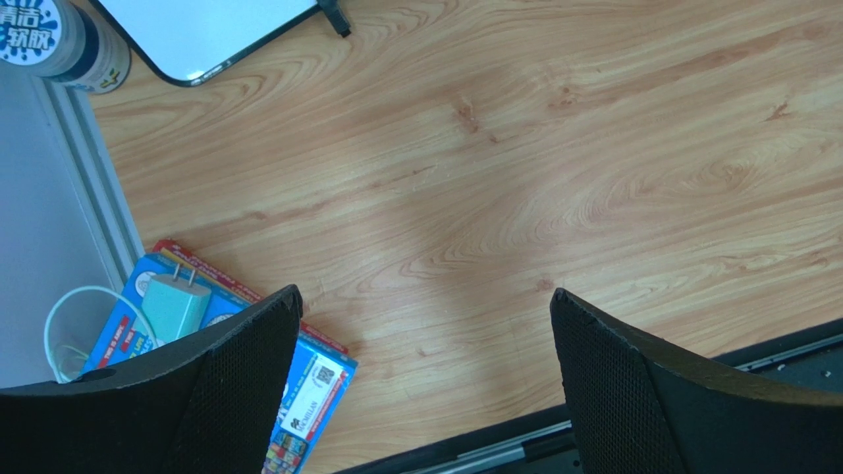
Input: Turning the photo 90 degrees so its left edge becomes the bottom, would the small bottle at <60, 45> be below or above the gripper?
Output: below
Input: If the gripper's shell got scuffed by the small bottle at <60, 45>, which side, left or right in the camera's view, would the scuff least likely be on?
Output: right
